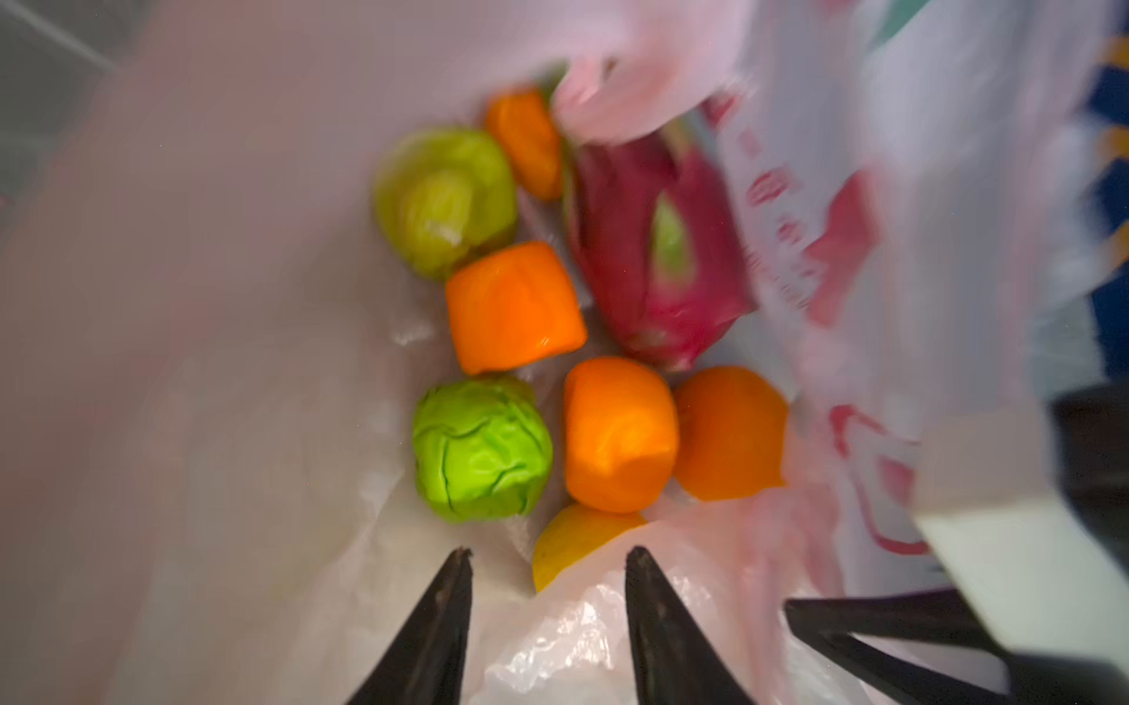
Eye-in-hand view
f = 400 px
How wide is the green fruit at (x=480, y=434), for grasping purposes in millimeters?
~62 mm
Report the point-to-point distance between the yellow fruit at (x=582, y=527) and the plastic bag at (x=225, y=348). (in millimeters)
~206 mm
